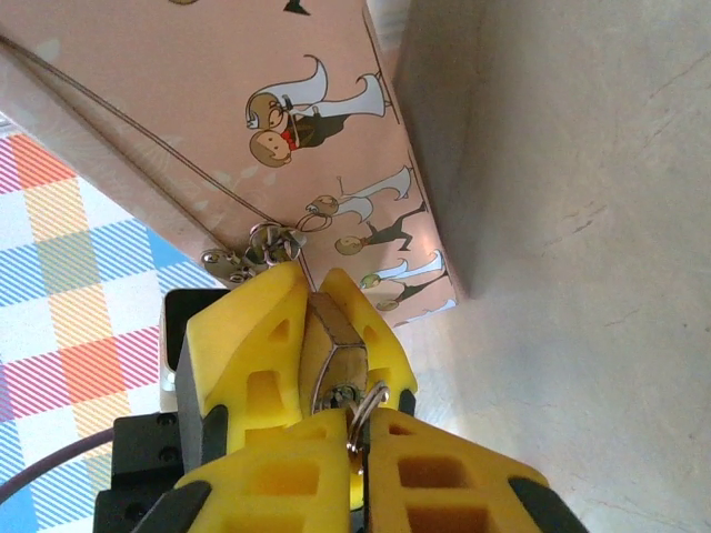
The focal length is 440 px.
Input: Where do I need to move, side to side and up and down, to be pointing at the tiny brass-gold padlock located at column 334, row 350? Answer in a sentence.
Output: Shift 0.5cm to the left and 1.4cm up.
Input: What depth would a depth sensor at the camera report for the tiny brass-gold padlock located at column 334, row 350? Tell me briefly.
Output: Close to 9.5cm.
